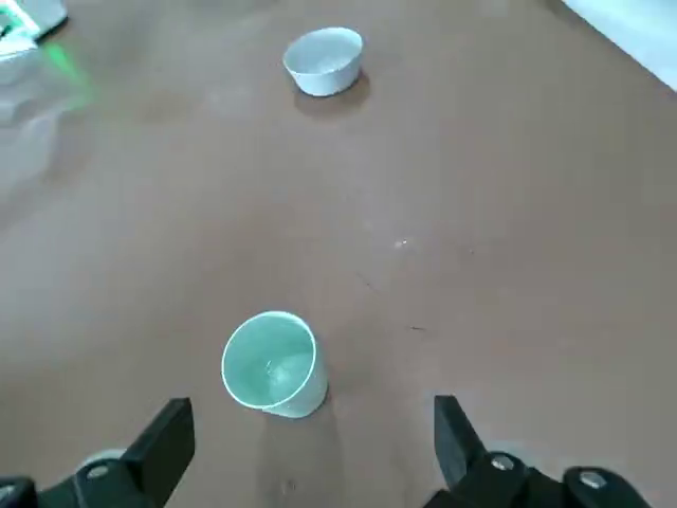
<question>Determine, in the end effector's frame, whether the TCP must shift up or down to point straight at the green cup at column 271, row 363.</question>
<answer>down</answer>
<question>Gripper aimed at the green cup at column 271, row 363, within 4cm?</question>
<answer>nope</answer>
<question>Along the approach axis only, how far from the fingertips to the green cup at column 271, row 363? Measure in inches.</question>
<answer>8.3in</answer>
